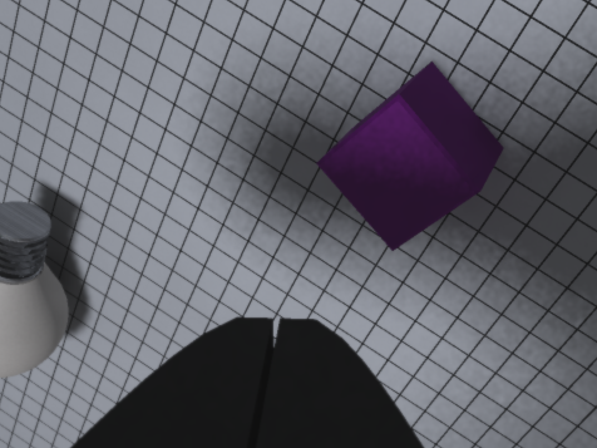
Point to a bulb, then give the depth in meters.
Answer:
(3, 299), 0.227 meters

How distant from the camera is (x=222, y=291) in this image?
0.23 metres

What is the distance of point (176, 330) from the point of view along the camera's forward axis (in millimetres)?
246

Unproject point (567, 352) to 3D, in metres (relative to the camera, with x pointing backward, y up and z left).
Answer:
(-0.191, -0.032, -0.067)

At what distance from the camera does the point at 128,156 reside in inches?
8.74

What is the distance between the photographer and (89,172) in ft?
0.76

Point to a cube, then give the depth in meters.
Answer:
(413, 158), 0.157 meters

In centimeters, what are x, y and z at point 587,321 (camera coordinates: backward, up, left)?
(-18.5, -2.4, -7.0)

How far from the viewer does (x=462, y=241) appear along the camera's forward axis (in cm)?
19.0

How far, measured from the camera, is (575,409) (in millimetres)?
198

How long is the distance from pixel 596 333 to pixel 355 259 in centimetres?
6.3

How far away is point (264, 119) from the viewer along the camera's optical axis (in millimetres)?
198

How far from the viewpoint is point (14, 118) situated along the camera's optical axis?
233 mm
